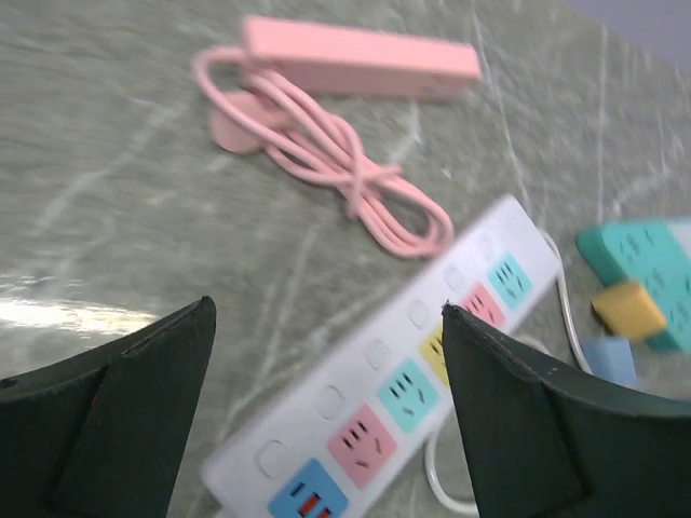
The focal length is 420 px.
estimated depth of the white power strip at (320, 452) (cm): 23
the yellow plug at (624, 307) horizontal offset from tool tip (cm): 25 to the right
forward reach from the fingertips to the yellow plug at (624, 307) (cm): 13
